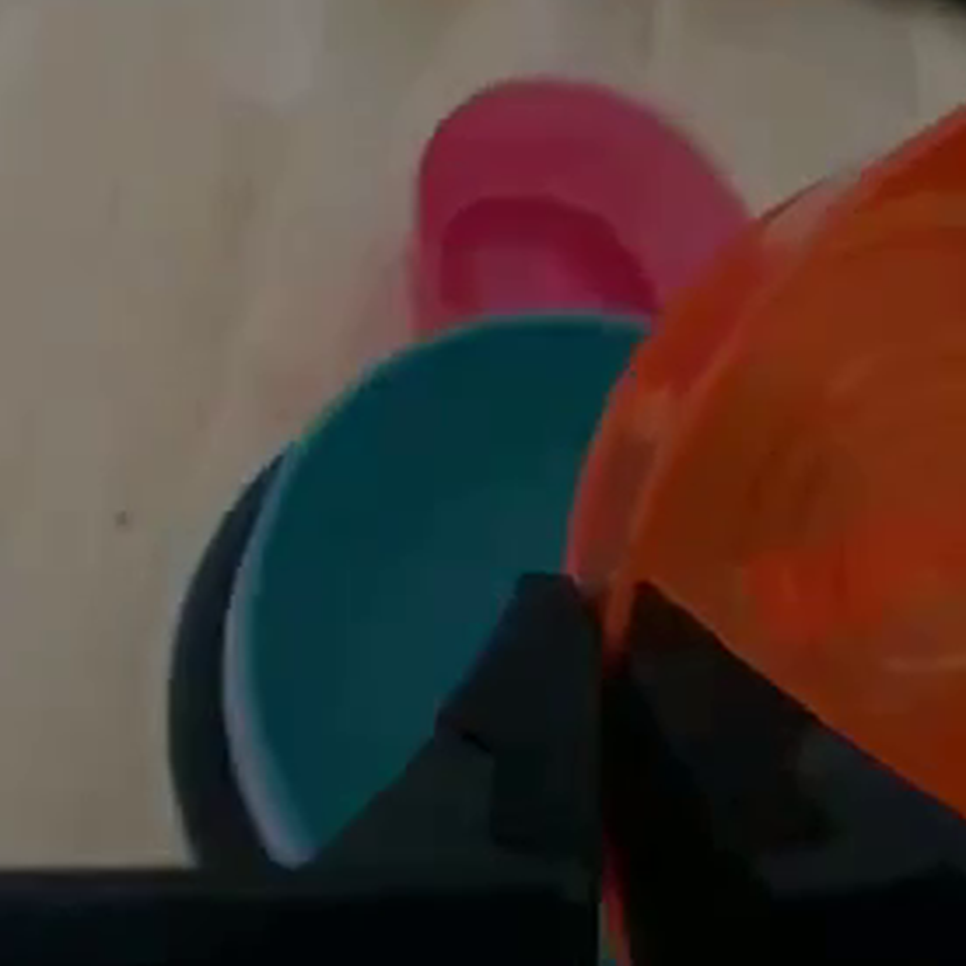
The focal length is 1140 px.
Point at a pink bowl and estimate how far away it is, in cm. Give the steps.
Location: (579, 204)
Opposite edges: (416, 210), (730, 185)
Apparent size = √((730 - 416)² + (210 - 185)²) = 315 px
Real size ≈ 11.5 cm
Distance = focal length · real size / apparent size = 1140 · 11.5 / 315 = 41.6 cm
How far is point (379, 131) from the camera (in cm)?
40.1
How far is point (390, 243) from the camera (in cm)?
38.3
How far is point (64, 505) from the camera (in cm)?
31.1
